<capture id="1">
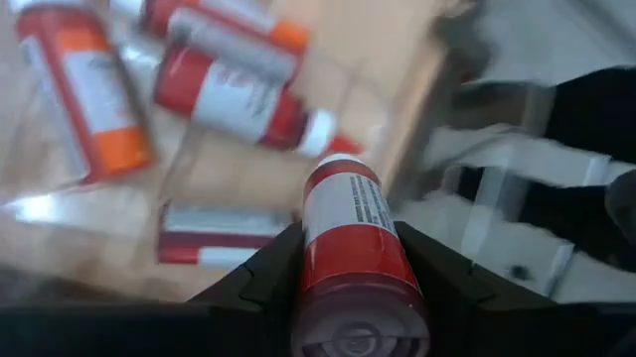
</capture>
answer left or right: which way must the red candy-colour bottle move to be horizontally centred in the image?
right
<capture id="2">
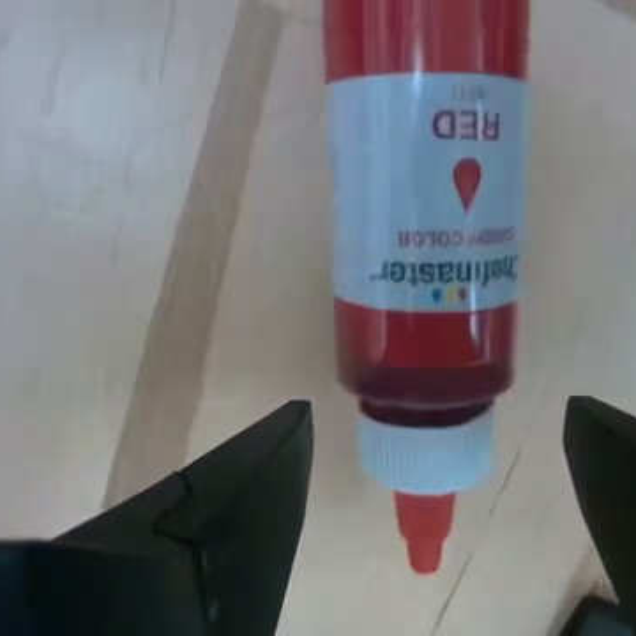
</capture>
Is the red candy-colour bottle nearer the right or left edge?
right
